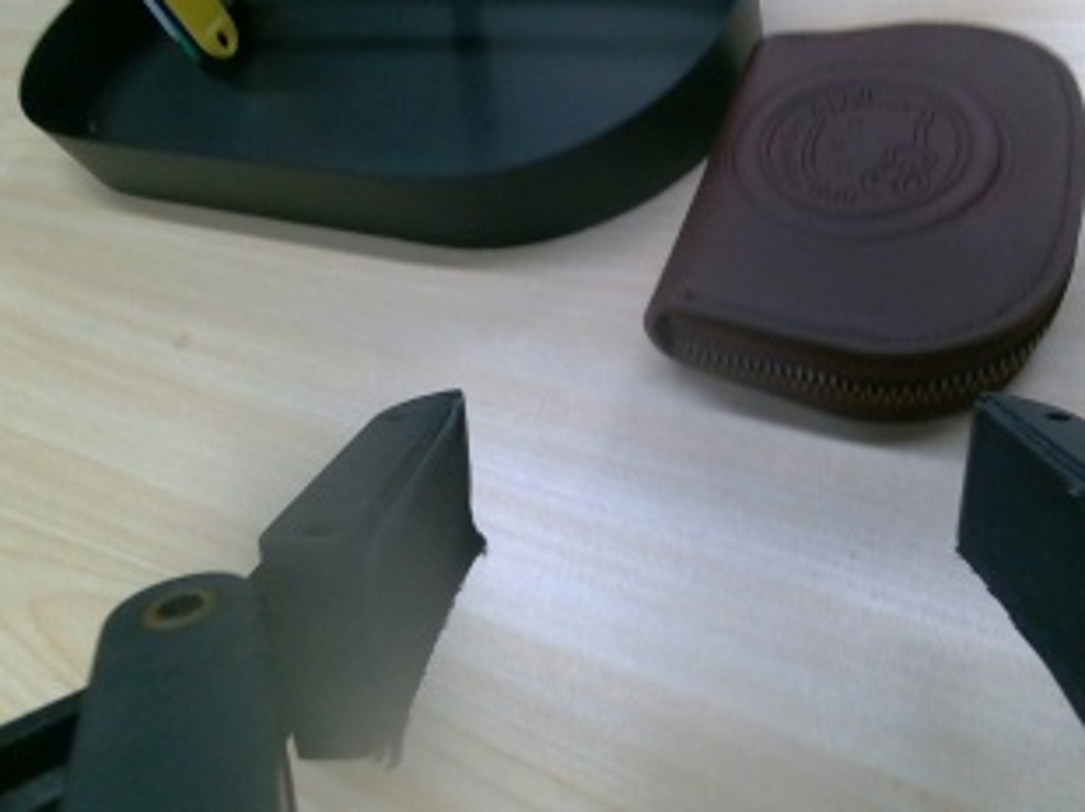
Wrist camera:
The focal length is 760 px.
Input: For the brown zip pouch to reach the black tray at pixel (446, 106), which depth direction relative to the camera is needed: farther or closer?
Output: Farther
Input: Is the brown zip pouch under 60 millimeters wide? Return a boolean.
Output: False
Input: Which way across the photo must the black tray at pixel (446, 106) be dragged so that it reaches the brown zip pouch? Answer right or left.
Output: Right
